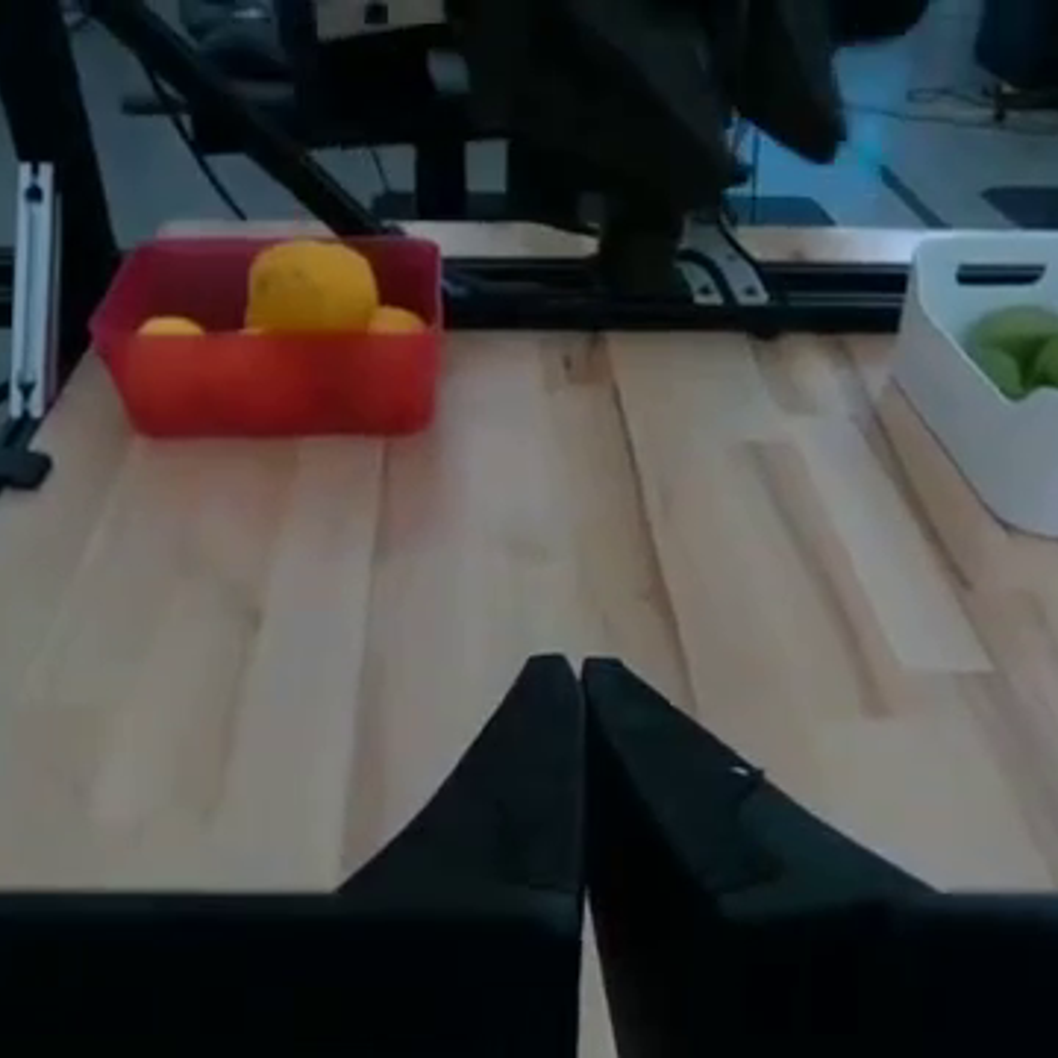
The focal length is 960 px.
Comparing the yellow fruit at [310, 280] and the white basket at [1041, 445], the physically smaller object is the yellow fruit.
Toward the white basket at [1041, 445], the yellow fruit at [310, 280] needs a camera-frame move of 0.356 m right, 0.087 m down and 0.035 m back.
